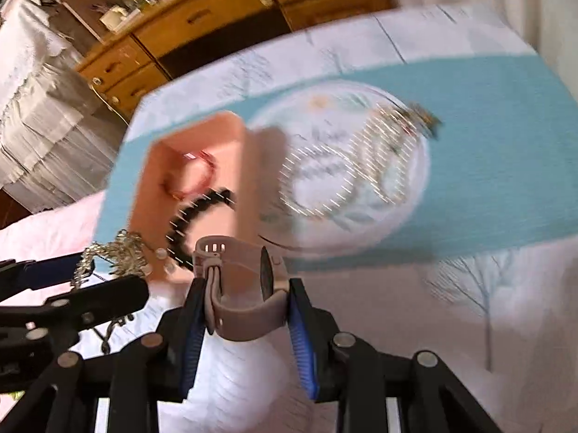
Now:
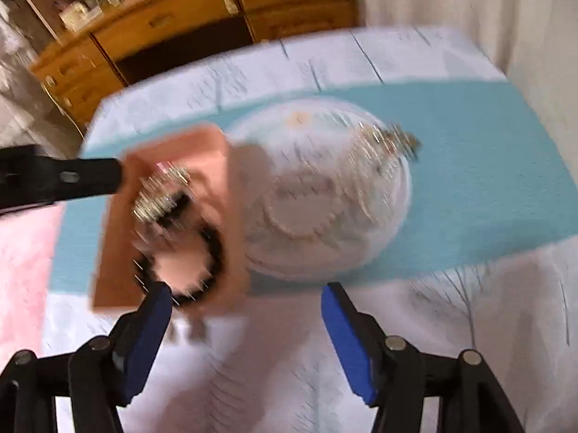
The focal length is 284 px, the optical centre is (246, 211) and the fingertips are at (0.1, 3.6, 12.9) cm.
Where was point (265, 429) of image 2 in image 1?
[262, 409]
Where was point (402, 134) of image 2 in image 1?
[421, 113]
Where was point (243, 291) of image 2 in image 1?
[253, 270]
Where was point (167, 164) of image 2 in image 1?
[191, 150]
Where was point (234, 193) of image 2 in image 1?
[249, 176]
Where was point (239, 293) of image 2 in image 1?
[248, 273]
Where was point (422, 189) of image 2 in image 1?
[441, 169]
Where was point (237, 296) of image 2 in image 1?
[246, 275]
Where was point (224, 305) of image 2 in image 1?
[230, 285]
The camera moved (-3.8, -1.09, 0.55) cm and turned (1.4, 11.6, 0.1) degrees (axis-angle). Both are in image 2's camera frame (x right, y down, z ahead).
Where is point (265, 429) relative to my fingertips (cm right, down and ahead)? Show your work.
Match in image 1: (262, 409)
Lens distortion: noticeable, but triangulation still works here
Corrected for the turn = (262, 409) rotated by (-1.4, -11.6, -0.1) degrees = (204, 421)
Parallax in x = 204 - 265 = -61 px
Pixels from centre = 204 - 246 = -42 px
Depth = (focal length * move right - pixels from centre * move ahead) / parallax = (284 * (-3.8) - (-42) * 0.55) / (-61) = (-1079.2 - (-23.1)) / (-61) = -1056.1 / (-61) = 17.3 cm
Right of the camera ≈ 1.5 cm
Down from the camera ≈ 17.1 cm
From the fingertips = (right, down, depth) - fingertips = (1.5, 17.1, 17.3) - (0.1, 3.6, 12.9) = (1.4, 13.5, 4.4) cm
Between the fingers? no
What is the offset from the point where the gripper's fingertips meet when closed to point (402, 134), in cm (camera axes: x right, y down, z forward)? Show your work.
Match in image 1: (421, 113)
Lens distortion: too large to triangulate
Estimated depth ≈ 24.9 cm
Right of the camera ≈ 15.7 cm
Down from the camera ≈ -7.8 cm
From the fingertips = (right, down, depth) - fingertips = (15.7, -7.8, 24.9) - (0.1, 3.6, 12.9) = (15.6, -11.4, 12.0) cm
Between the fingers? no
